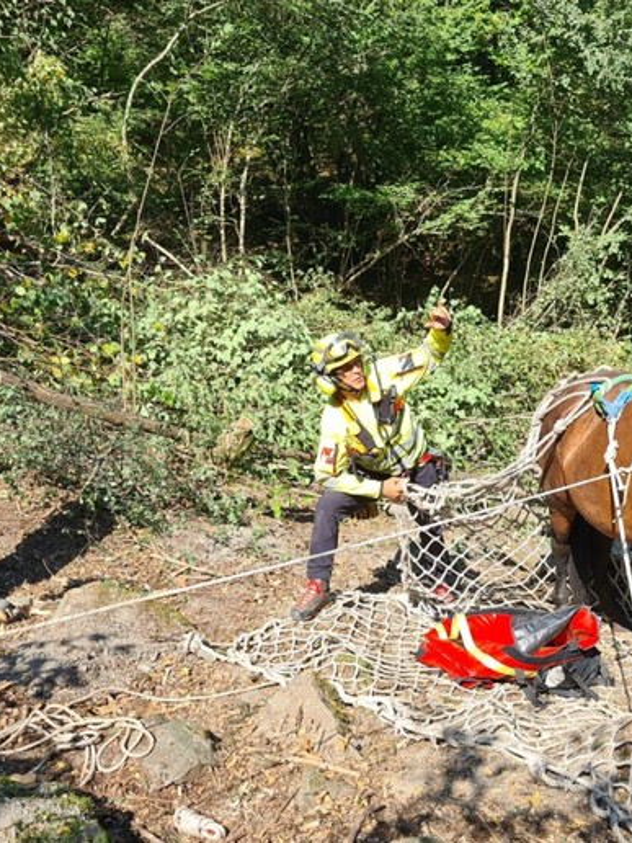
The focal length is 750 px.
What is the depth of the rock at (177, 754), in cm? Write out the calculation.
Endpoints: (138, 762), (216, 761)
True size ≈ 30.0 cm
Size in the image = √((216 - 138)² + (762 - 761)²) = 78 px
Distance = focal length × true size / size in the image = 750 × 30.0 / 78 = 288.5 cm
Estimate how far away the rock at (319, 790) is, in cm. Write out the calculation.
Endpoints: (295, 792), (355, 791)
True size ≈ 22.2 cm
Size in the image = √((355 - 295)² + (792 - 791)²) = 60 px
Distance = focal length × true size / size in the image = 750 × 22.2 / 60 = 277.5 cm
